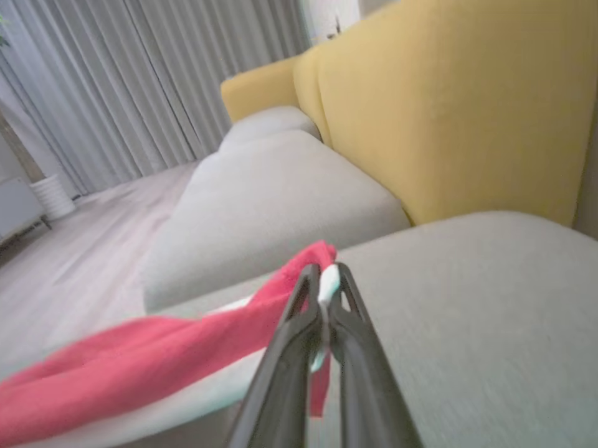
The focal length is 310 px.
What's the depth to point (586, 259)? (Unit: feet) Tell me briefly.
About 1.0 feet.
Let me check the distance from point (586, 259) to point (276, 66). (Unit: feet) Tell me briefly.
~8.9 feet
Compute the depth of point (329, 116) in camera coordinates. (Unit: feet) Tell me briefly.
I'd say 4.4 feet.
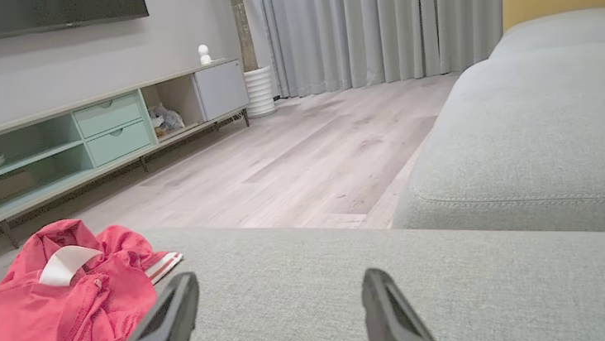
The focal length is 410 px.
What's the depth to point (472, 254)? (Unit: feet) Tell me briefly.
About 1.1 feet.
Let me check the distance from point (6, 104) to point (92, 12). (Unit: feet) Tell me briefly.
~2.3 feet
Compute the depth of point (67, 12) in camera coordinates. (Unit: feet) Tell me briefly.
I'd say 7.3 feet.
